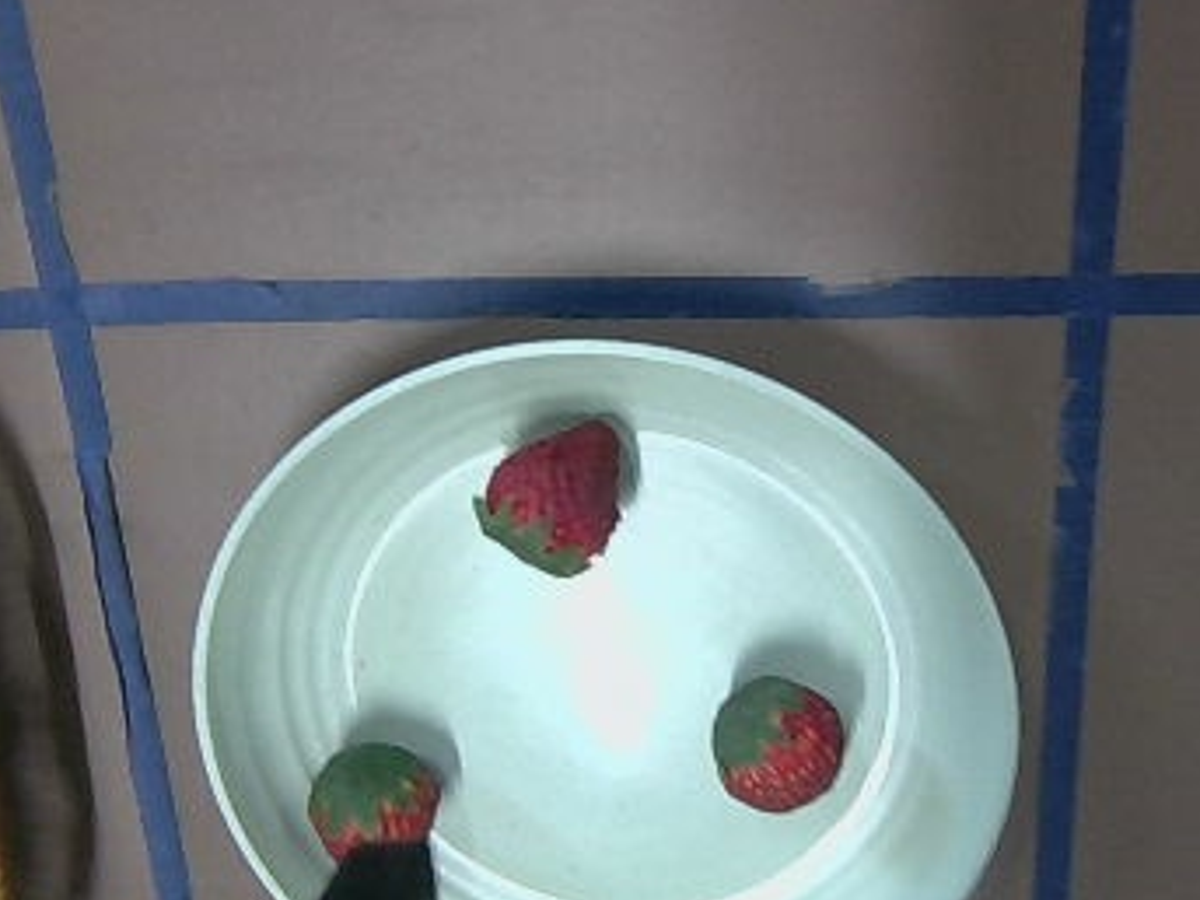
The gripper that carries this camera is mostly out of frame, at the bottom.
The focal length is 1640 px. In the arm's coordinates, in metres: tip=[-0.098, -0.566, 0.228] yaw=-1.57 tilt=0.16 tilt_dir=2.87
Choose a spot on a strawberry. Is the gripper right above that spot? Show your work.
Strawberry: at (774, 733)
Where the gripper would land: (921, 304)
Gap right in the image: about -0.033 m
Gap up in the image: about -0.095 m
Image right, in the arm's axes = (cos(yaw), sin(yaw)) = (cos(-1.57), sin(-1.57)) = (0.001, -1.000)
Image up, in the arm's axes = (-sin(yaw), cos(yaw)) = (1.000, 0.001)
Move = gap right * image right + gap up * image up = -0.033 * (0.001, -1.000) + (-0.095) * (1.000, 0.001) = (-0.095, 0.033) m
New position = tip + move = (-0.098, -0.566) + (-0.095, 0.033) = (-0.193, -0.533) m
Length of the move = sqrt((-0.095)^2 + 0.033^2) = 0.101 m
Lined up (within 0.02 m)? 0.101 >= 0.02, so no
